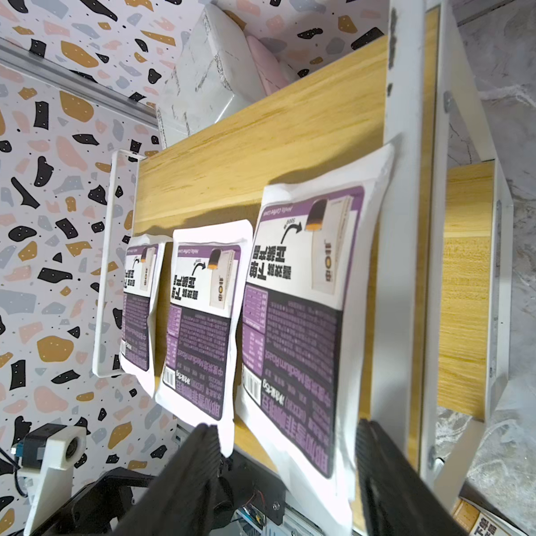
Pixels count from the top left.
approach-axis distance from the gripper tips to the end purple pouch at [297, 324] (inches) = 1.4
